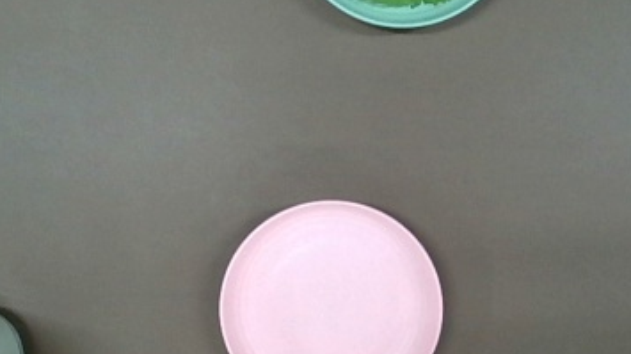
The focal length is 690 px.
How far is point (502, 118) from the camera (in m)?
0.615
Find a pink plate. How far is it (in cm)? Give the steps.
Location: (331, 305)
Opposite edges: (221, 309), (441, 309)
Size in the image = 441 − 221 = 220 px
Real size ≈ 19.9 cm
Distance = focal length × real size / size in the image = 690 × 19.9 / 220 = 62.4 cm
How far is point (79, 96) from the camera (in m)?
0.615
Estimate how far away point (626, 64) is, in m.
0.607
